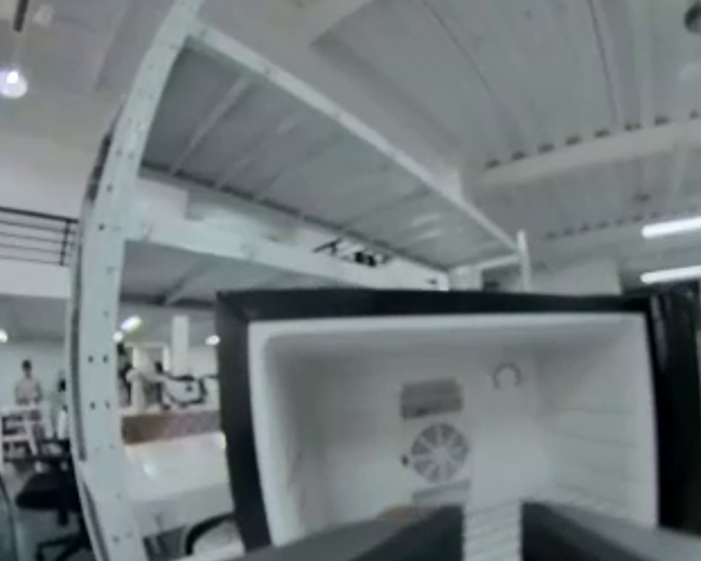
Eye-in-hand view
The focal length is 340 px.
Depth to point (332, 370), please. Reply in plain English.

From where the picture was taken, point (332, 370) is about 1.4 feet away.

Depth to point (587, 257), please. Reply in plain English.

From where the picture was taken, point (587, 257) is about 12.8 feet away.

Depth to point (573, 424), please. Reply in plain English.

From where the picture was taken, point (573, 424) is about 1.2 feet away.

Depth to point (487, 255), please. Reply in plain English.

From where the picture was taken, point (487, 255) is about 6.2 feet away.

